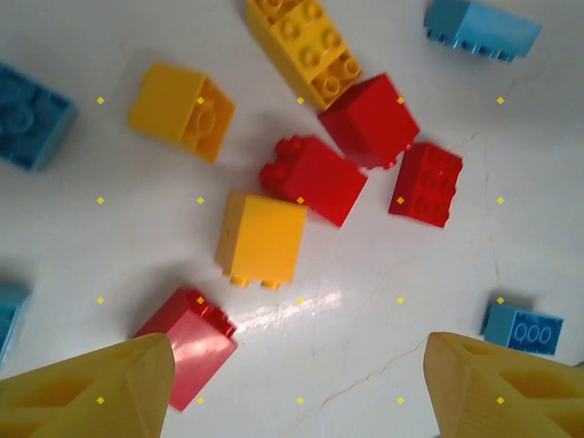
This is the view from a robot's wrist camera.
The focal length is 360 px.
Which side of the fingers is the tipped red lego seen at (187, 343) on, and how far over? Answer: Left: 0.048 m.
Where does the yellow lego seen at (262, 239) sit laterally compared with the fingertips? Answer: Left: 0.016 m.
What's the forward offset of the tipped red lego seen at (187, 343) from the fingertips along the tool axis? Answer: 0.048 m.
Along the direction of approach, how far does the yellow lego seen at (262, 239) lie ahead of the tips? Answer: 0.076 m.
